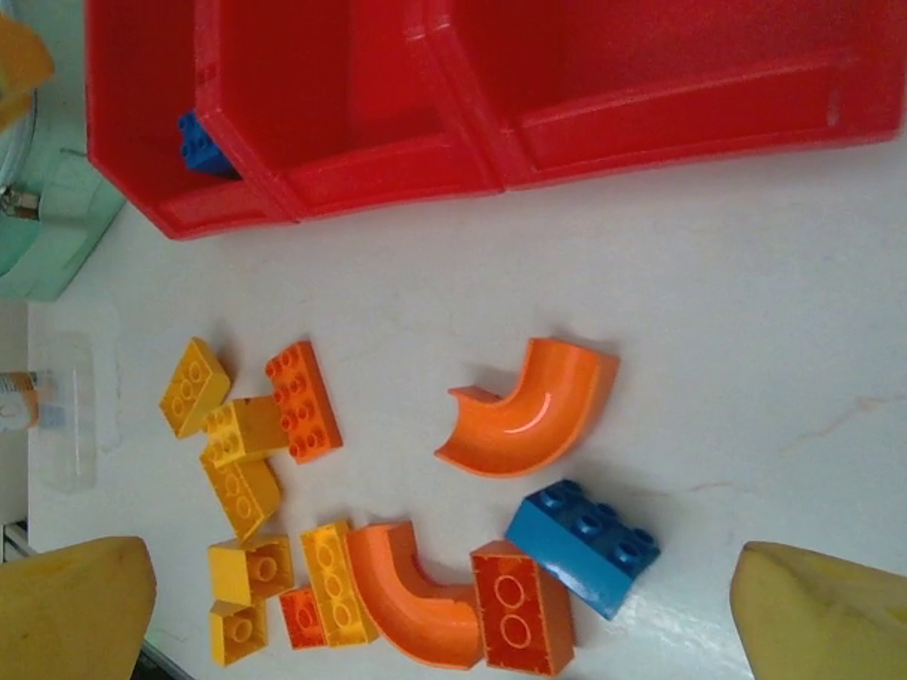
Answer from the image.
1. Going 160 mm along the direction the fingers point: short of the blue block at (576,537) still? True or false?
false
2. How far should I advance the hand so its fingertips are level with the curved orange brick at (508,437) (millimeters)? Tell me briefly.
Looks like 138 mm.
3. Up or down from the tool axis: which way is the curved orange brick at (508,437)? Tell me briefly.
It's down in the gripper's frame.
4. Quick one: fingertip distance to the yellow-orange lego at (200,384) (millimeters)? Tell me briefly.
Close to 319 mm.
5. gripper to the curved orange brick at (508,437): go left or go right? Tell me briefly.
Right, no doubt.
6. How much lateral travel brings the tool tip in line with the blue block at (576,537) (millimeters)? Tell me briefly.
Something like 48 mm to the right.
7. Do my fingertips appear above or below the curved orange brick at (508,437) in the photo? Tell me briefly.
The fingertips appear below the curved orange brick at (508,437) in the photo.
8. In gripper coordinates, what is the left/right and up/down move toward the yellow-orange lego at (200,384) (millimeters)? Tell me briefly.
It's 153 mm to the left and 111 mm down.
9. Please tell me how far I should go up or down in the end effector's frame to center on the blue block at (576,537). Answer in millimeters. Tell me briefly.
Go 78 mm down.
